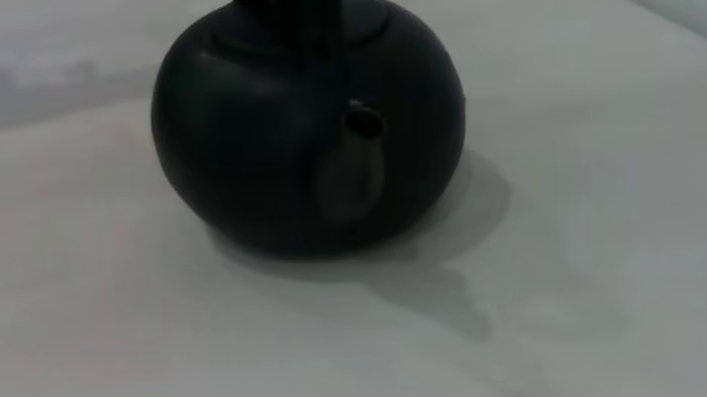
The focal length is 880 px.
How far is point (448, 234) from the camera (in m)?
0.388
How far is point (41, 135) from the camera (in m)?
0.480
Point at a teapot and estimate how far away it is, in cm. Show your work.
Location: (305, 118)
Opposite edges: (182, 33), (434, 201)
Size in pixels = √((434 - 182)² + (201 - 33)²) = 303 px
Real size ≈ 11.9 cm
Distance from the camera = focal length · real size / size in pixels = 880 · 11.9 / 303 = 34.6 cm
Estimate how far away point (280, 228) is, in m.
0.346
